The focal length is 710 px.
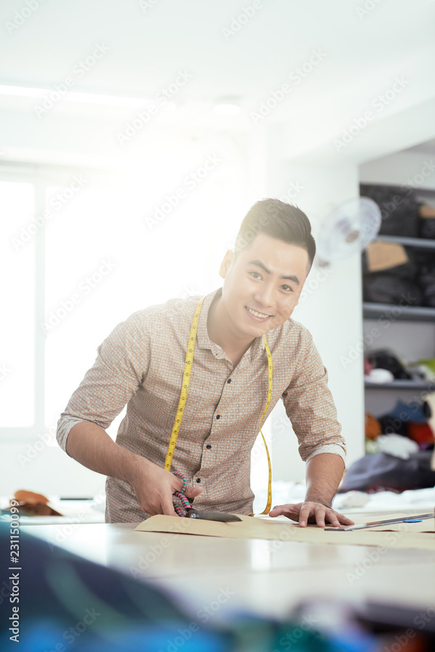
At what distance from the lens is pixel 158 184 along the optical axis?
5.59 m

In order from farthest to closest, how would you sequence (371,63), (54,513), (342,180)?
(342,180) > (371,63) > (54,513)

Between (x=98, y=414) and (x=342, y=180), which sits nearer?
(x=98, y=414)

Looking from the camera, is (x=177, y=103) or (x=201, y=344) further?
(x=177, y=103)

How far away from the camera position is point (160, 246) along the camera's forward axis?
5527 millimetres

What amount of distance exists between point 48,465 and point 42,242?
162cm

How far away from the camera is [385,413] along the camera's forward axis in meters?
5.54

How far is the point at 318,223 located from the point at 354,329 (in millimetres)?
812

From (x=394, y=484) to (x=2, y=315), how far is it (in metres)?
2.98

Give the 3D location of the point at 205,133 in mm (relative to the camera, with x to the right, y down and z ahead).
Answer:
(-93, -1443, 5352)

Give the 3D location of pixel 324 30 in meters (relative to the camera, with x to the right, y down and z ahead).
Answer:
(0.56, -1.56, 3.77)

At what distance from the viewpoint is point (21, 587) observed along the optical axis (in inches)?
31.7

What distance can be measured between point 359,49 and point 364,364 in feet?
7.53

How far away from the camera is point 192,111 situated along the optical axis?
16.2ft

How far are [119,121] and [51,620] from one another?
15.8ft

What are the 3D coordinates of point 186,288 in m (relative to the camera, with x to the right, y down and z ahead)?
(-0.24, -0.29, 5.59)

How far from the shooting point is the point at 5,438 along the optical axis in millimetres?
5113

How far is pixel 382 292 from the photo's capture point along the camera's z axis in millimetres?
5348

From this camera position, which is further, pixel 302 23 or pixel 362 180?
pixel 362 180

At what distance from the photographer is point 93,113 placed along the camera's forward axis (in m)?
5.02

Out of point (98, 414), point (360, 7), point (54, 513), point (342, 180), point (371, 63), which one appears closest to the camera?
point (98, 414)

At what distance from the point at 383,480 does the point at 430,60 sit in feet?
7.71

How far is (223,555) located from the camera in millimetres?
932
